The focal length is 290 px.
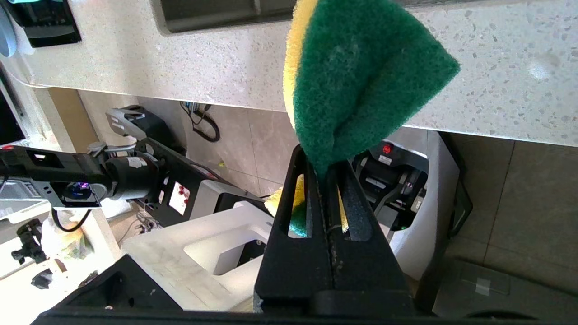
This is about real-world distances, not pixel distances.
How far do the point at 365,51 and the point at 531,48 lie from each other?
0.638 feet

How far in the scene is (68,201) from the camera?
491 mm

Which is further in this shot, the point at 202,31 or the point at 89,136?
the point at 89,136

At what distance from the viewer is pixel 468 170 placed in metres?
1.03

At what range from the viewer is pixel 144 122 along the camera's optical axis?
202.6 cm

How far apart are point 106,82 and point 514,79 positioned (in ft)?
2.24

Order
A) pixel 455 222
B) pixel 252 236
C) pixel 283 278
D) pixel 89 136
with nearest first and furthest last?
pixel 283 278 < pixel 252 236 < pixel 455 222 < pixel 89 136

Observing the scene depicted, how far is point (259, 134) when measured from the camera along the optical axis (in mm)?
1597

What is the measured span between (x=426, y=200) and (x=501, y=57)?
0.79 meters

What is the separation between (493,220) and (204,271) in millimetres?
1123

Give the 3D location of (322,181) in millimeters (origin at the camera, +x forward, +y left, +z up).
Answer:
(104, -12, -6)

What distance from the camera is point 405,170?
3.270 feet

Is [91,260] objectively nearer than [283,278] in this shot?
No

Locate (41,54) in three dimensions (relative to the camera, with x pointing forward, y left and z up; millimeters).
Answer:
(756, 651, 289)

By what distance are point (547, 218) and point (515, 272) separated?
10.23 inches

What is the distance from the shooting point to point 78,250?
1.33 meters

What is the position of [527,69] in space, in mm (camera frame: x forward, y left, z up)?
(213, -176, 71)

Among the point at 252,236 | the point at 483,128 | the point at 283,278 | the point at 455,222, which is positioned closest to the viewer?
the point at 283,278

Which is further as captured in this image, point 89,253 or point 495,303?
point 89,253

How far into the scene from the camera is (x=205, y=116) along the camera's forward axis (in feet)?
5.83

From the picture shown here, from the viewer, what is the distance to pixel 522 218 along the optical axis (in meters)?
1.00

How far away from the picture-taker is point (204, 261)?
0.38 meters

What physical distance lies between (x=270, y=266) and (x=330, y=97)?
55 millimetres
